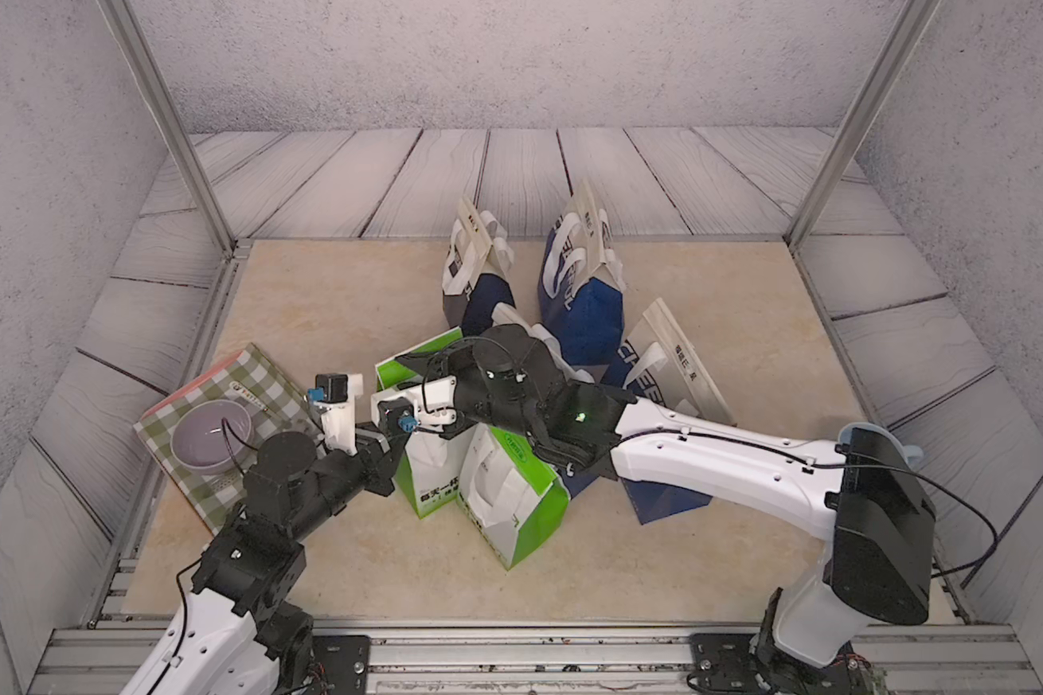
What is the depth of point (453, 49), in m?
0.97
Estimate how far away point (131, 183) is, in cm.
95.2
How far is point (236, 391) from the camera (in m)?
1.00
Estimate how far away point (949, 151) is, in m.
0.87
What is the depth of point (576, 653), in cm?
76.1
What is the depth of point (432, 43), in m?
0.97
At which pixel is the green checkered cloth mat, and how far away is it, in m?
(244, 378), 1.023 m
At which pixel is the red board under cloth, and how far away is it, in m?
(245, 349), 1.053 m
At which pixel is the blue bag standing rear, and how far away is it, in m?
(584, 284), 0.938 m
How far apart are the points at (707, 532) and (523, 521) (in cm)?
34.2
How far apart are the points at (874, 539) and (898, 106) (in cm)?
83.1
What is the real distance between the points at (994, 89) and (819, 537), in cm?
69.3
